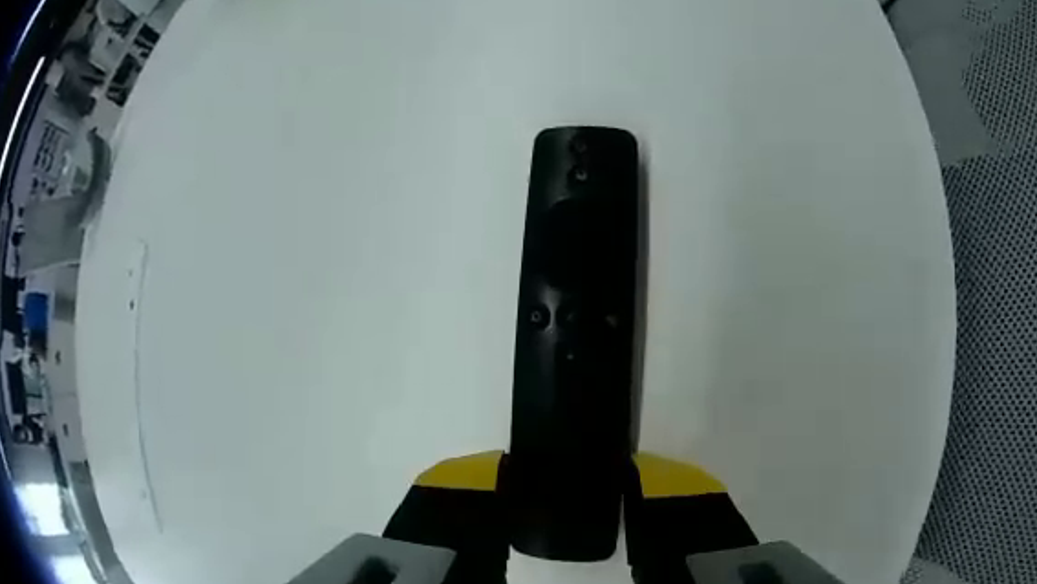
> From this photo, how wide is the long black remote control at (566, 460)?
1.4 inches
> i need the depth for the long black remote control at (566, 460)
4.2 inches
